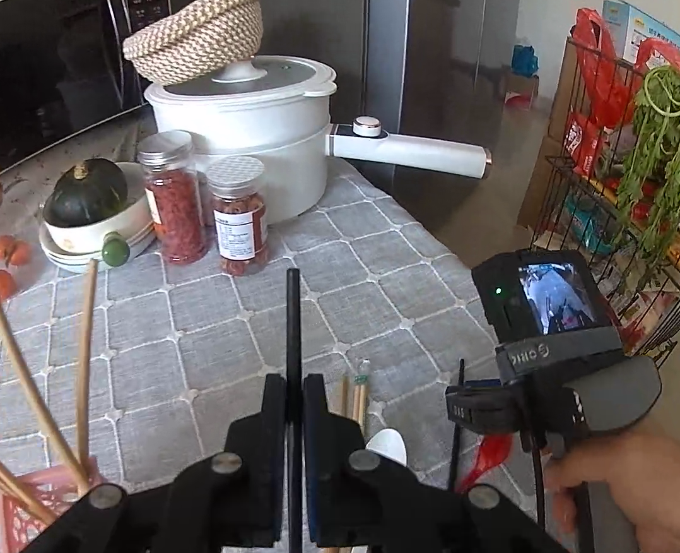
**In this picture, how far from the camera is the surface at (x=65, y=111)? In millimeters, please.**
Maybe 417 mm.

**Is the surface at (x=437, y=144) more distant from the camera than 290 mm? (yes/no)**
yes

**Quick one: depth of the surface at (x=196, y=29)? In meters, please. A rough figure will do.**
I'd estimate 0.33 m.

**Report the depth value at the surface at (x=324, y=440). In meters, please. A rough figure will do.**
Maybe 0.08 m.

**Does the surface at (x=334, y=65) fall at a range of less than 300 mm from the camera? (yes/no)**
no

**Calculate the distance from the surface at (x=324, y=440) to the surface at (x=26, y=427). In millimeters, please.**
Straight line: 340 mm.

